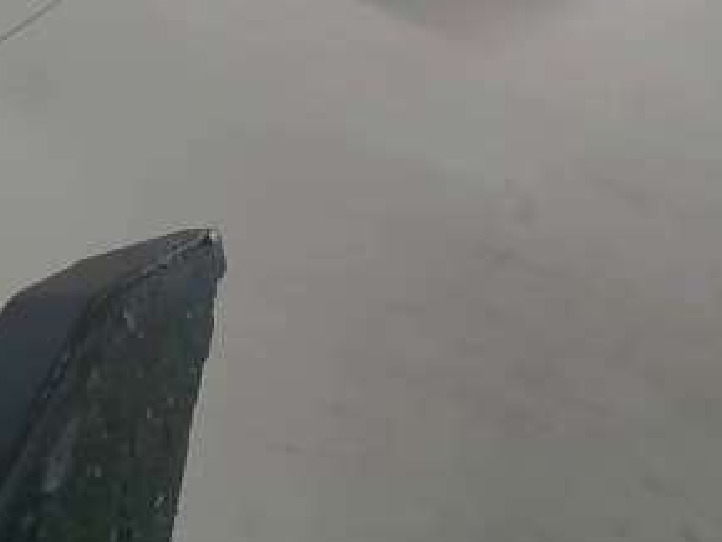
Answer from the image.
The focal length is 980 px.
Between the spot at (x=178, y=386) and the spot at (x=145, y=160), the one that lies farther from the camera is the spot at (x=145, y=160).
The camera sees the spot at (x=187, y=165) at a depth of 24 cm.
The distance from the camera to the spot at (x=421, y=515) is 17 cm.
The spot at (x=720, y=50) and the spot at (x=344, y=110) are 9 cm apart.
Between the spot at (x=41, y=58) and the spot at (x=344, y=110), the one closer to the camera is the spot at (x=344, y=110).
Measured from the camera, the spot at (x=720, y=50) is 21 cm away.
